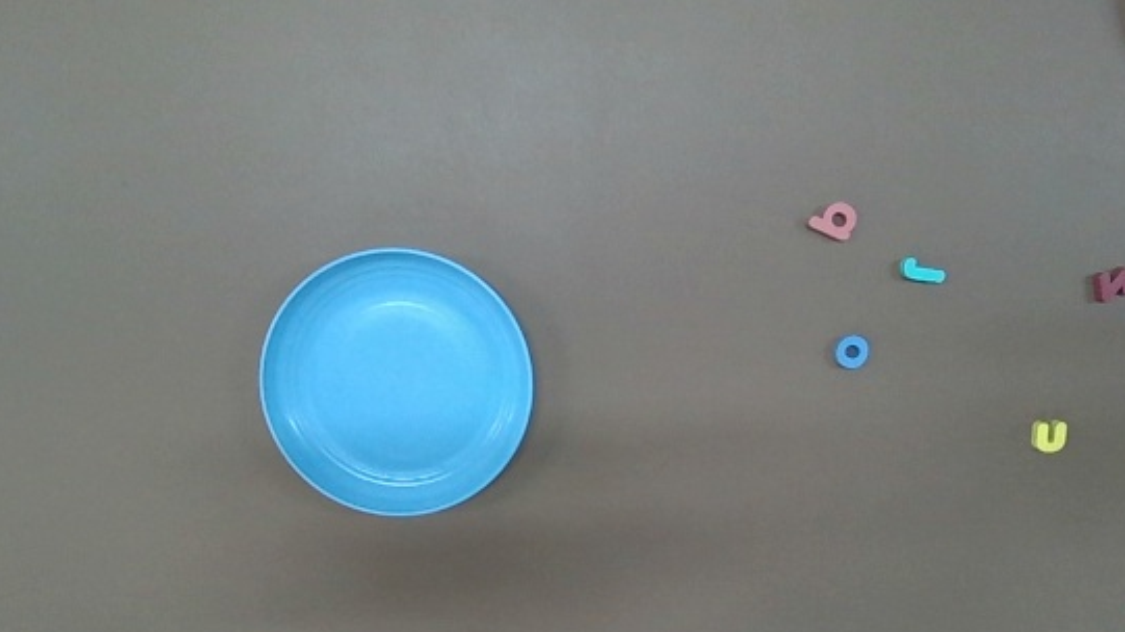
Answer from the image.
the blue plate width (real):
0.197m.
